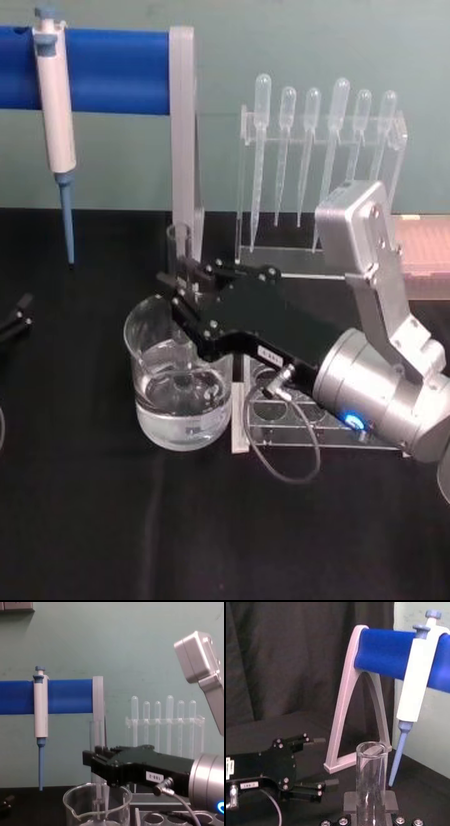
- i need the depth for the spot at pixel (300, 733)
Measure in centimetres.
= 67.5
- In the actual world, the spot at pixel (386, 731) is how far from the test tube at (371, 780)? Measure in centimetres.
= 44.0
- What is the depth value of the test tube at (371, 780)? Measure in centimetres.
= 13.7
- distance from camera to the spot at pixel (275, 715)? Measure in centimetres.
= 79.0
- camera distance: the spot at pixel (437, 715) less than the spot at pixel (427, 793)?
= no
